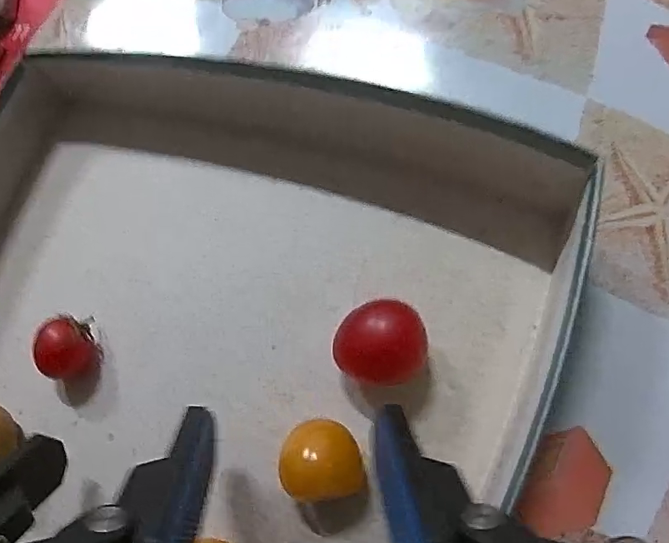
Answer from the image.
Prompt: Checking: how far is the spot at pixel (238, 311) from my camera right now?
[a] 0.152 meters
[b] 0.092 meters
Response: a

Prompt: Checking: how far is the spot at pixel (83, 281) from the spot at pixel (646, 201)?
[a] 0.306 meters
[b] 0.488 meters
[c] 0.191 meters
[d] 0.780 meters
Response: c

Prompt: the camera and the spot at pixel (55, 166) more than 0.4 meters apart?
[a] No
[b] Yes
Response: a

